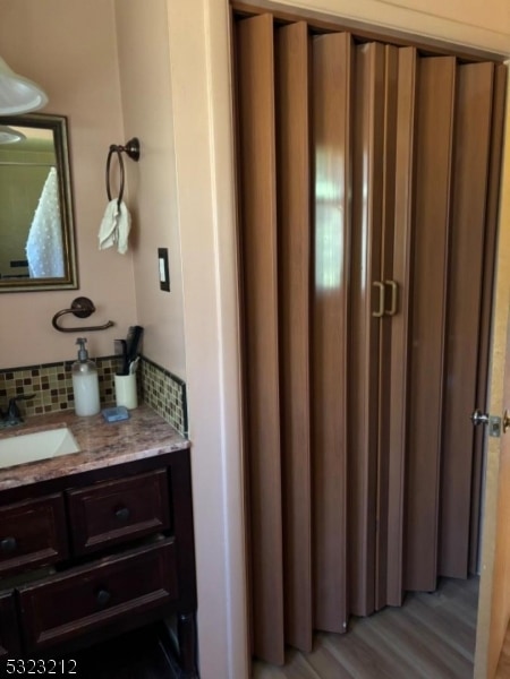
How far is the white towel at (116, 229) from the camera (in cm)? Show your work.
Opposite edges: (116, 198), (109, 248)
True size ≈ 16.4 cm
Size in pixels = √((116 − 109)² + (248 − 198)²) = 50 px
Focal length ≈ 500 px
Depth = focal length × true size / size in pixels = 500 × 16.4 / 50 = 164.0 cm
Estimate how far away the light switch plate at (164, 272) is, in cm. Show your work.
Opposite edges: (162, 247), (165, 291)
True size ≈ 13.3 cm
Size in pixels = √((165 − 162)² + (291 − 247)²) = 44 px
Depth = focal length × true size / size in pixels = 500 × 13.3 / 44 = 151.1 cm
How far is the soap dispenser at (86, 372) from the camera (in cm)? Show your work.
Opposite edges: (81, 337), (88, 416)
True size ≈ 26.6 cm
Size in pixels = √((88 − 81)² + (416 − 337)²) = 79 px
Depth = focal length × true size / size in pixels = 500 × 26.6 / 79 = 168.4 cm
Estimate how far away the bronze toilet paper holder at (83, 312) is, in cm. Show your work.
Opposite edges: (53, 327), (114, 322)
True size ≈ 21.1 cm
Size in pixels = √((114 − 53)² + (327 − 322)²) = 61 px
Depth = focal length × true size / size in pixels = 500 × 21.1 / 61 = 173.0 cm
